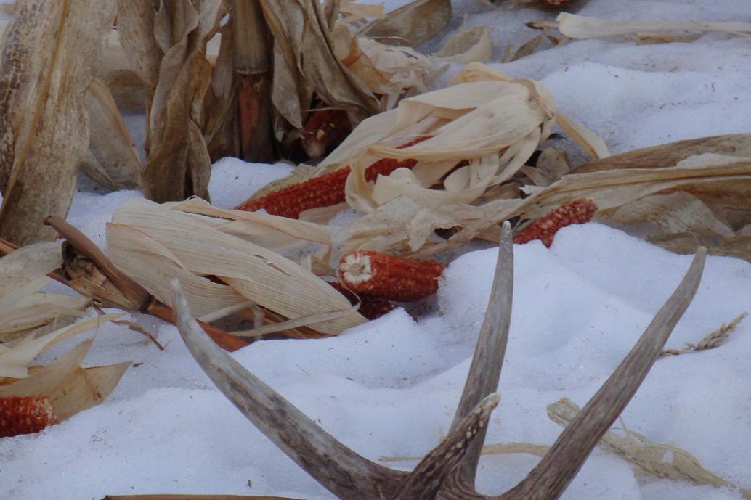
Q: Who's farther from the camera here, the red corn cob @ (322, 187) or the antler tine @ (601, 410)? Answer in JSON.
A: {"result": "red corn cob"}
Q: How much jaw opening does the bare corn cob @ (389, 275) require? Report lengths in cm. Answer in JSON.
A: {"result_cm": 2.9}
Q: Estimate the distance from the camera to the bare corn cob @ (389, 275). Report lengths in cm. Answer in JSON.
A: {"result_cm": 101.5}
